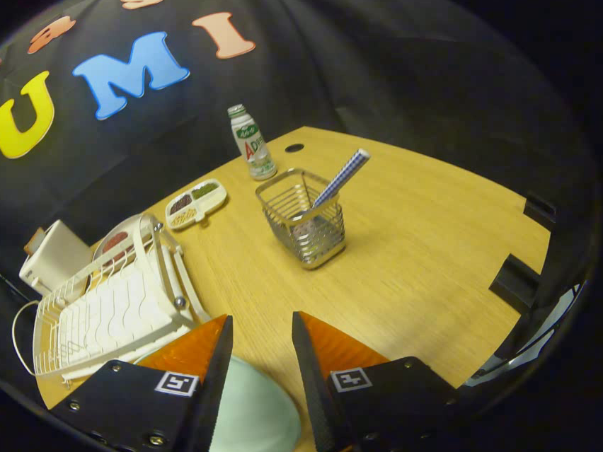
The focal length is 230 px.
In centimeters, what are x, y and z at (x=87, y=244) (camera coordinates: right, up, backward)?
(-77.2, -8.0, -57.4)

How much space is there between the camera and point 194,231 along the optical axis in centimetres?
44.0

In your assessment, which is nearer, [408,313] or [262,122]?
[408,313]

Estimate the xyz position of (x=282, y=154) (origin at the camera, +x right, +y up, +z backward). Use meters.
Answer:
(-0.049, 0.238, -0.642)

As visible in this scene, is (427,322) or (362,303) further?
(362,303)

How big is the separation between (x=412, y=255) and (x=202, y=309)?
0.934 ft

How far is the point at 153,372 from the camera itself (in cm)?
5.5

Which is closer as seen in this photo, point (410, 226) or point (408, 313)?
point (408, 313)

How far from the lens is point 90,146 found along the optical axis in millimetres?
455

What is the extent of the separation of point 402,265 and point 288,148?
54.0cm

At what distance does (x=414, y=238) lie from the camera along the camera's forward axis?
0.292 meters

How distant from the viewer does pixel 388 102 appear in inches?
27.65

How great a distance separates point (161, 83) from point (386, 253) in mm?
817

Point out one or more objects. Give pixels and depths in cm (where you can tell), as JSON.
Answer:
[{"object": "white box", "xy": [52, 263]}, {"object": "wire basket", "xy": [305, 228]}, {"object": "divided snack tray", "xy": [196, 203], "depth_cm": 49.5}, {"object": "small green-capped bottle", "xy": [250, 141], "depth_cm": 44.2}, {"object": "blue checked handle", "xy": [342, 177], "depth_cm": 21.1}, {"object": "white wire dish rack", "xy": [114, 316]}]

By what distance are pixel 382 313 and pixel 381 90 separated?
2.756 feet

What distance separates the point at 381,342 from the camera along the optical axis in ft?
0.644

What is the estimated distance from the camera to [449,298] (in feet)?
0.683

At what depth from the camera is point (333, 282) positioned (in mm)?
275
